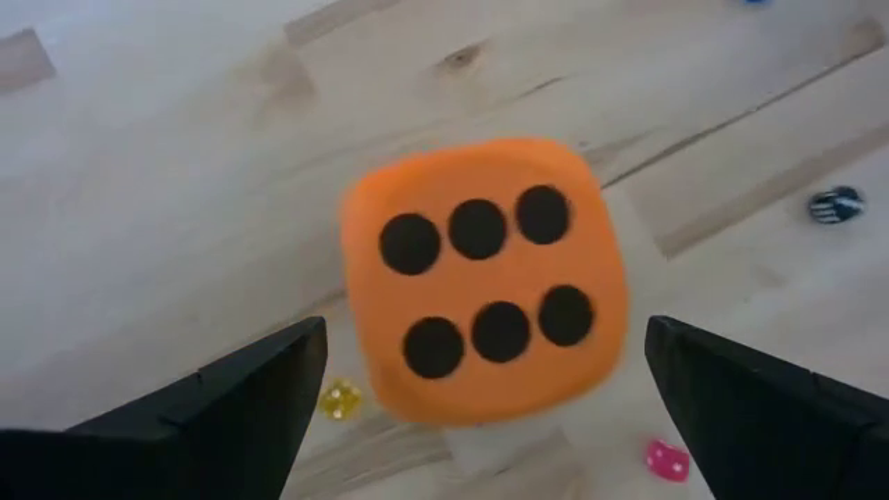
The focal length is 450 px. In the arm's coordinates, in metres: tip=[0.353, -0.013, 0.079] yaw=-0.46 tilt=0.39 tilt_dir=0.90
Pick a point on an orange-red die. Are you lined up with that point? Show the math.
Orange-red die: pixel (479, 279)
Where the gripper would land: (481, 325)
Gap right in the image: about -0.001 m
Gap up in the image: about 0.013 m
Image right, in the arm's axes = (cos(yaw), sin(yaw)) = (cos(-0.46), sin(-0.46)) = (0.896, -0.444)
Image up, in the arm's axes = (-sin(yaw), cos(yaw)) = (0.444, 0.896)
Move = gap right * image right + gap up * image up = -0.001 * (0.896, -0.444) + 0.013 * (0.444, 0.896) = (0.005, 0.012) m
Goal = tip + move = (0.353, -0.013) + (0.005, 0.012) = (0.358, -0.001) m
Length of the move = sqrt(0.005^2 + 0.012^2) = 0.013 m
Lined up (within 0.02 m)? 0.013 < 0.02, so yes
